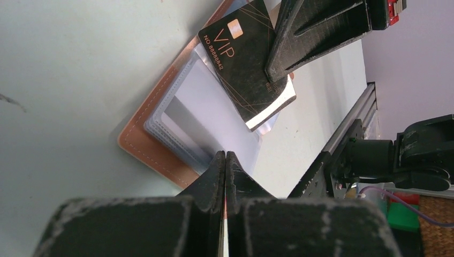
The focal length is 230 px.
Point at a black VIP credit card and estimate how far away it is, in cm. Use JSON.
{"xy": [237, 38], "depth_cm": 16.4}
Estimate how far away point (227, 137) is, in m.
0.17
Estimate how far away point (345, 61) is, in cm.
41.9
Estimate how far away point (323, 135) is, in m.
0.33
